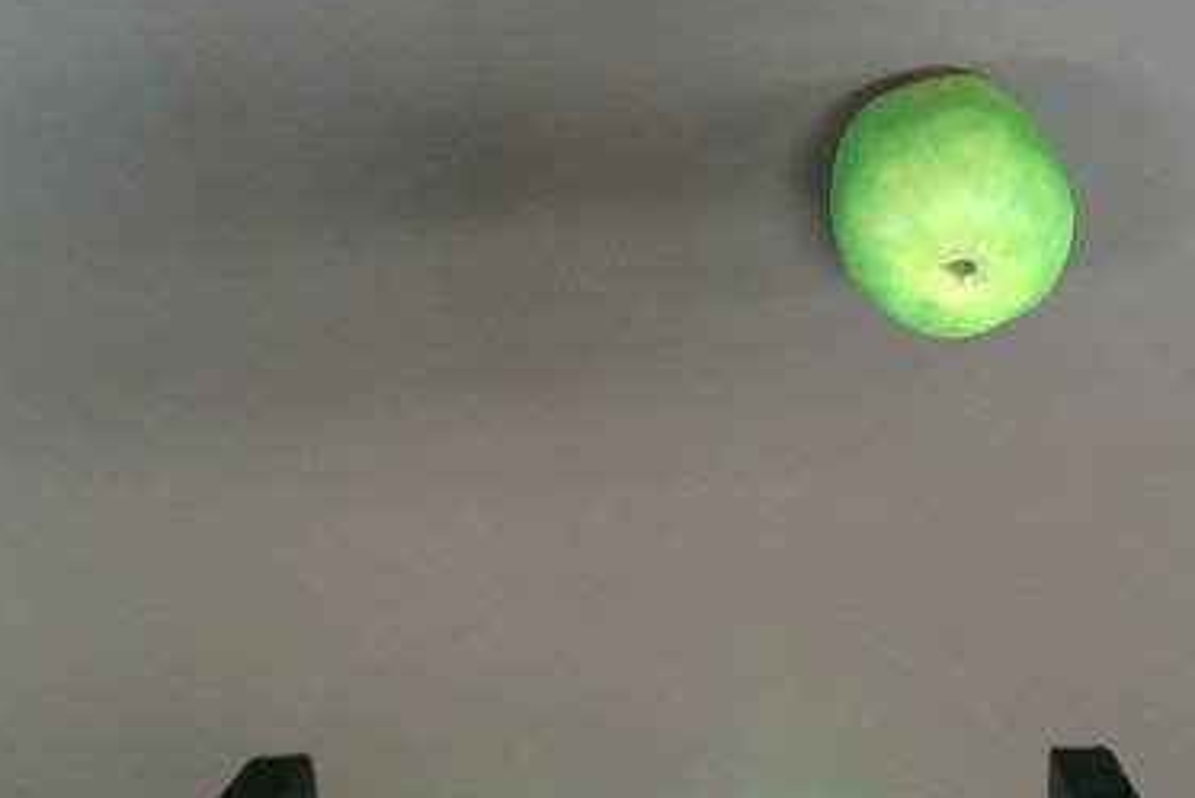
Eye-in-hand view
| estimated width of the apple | 2.9 inches. |
